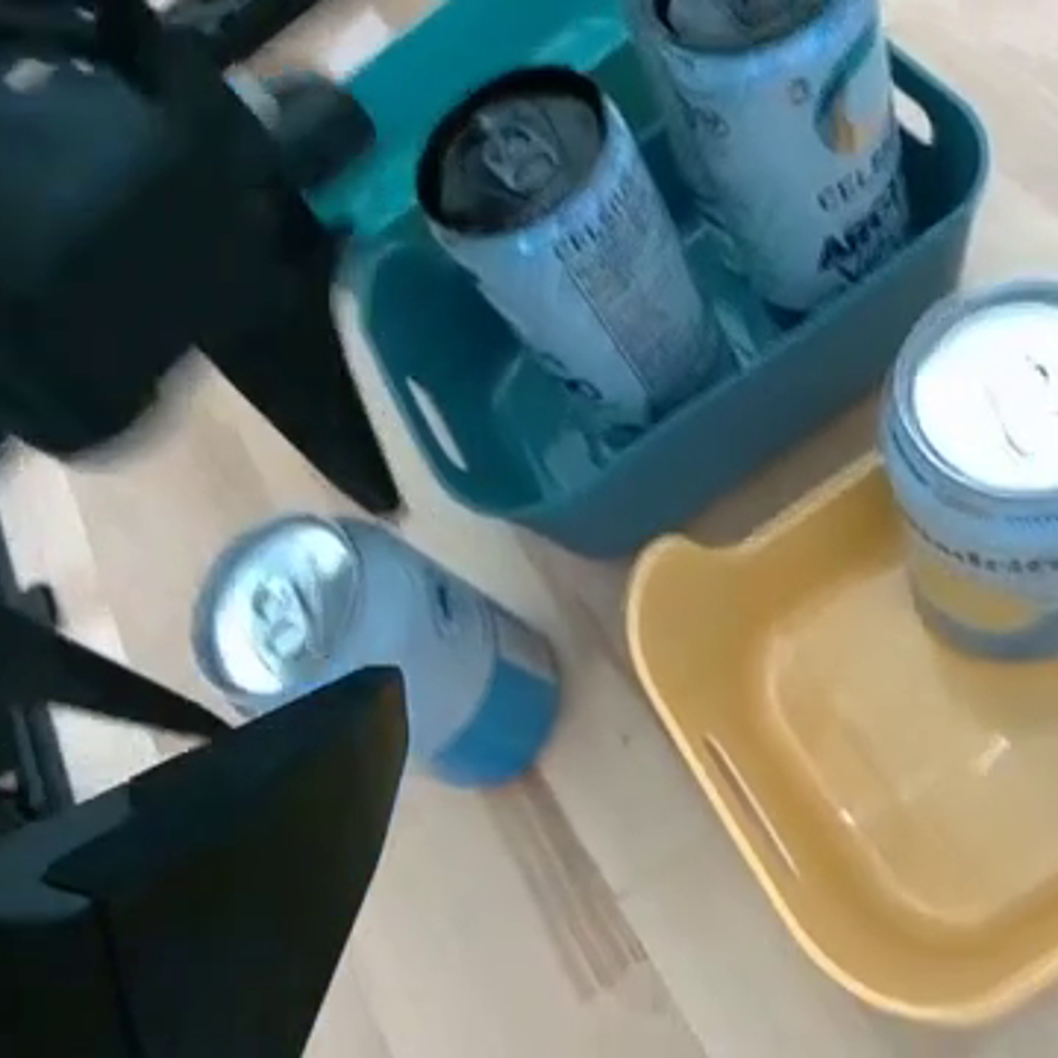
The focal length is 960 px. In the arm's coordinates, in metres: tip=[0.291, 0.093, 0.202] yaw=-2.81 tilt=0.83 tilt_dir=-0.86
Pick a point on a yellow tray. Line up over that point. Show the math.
Yellow tray: pixel (897, 824)
Spot straight below the gripper: (952, 842)
Error right in the image: about -0.016 m
Error up in the image: about 0.006 m
Image right, in the arm's axes = (cos(yaw), sin(yaw)) = (cos(-2.81), sin(-2.81)) = (-0.946, -0.326)
Image up, in the arm's axes = (-sin(yaw), cos(yaw)) = (0.326, -0.946)
Move = error right * image right + error up * image up = -0.016 * (-0.946, -0.326) + 0.006 * (0.326, -0.946) = (0.017, 0.000) m
Target = tip + move = (0.291, 0.093) + (0.017, 0.000) = (0.308, 0.093) m
Length of the move = sqrt(0.017^2 + 0.000^2) = 0.017 m
Already lined up (within 0.02 m)? 0.017 < 0.02, so yes
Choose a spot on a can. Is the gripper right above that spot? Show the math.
Can: pixel (354, 636)
Spot straight below the gripper: (952, 842)
Error right in the image: about -0.133 m
Error up in the image: about 0.045 m
Image right, in the arm's axes = (cos(yaw), sin(yaw)) = (cos(-2.81), sin(-2.81)) = (-0.946, -0.326)
Image up, in the arm's axes = (-sin(yaw), cos(yaw)) = (0.326, -0.946)
Move = error right * image right + error up * image up = -0.133 * (-0.946, -0.326) + 0.045 * (0.326, -0.946) = (0.140, 0.001) m
Target = tip + move = (0.291, 0.093) + (0.140, 0.001) = (0.431, 0.094) m
Length of the move = sqrt(0.140^2 + 0.001^2) = 0.140 m
Lined up (within 0.02 m)? 0.140 >= 0.02, so no
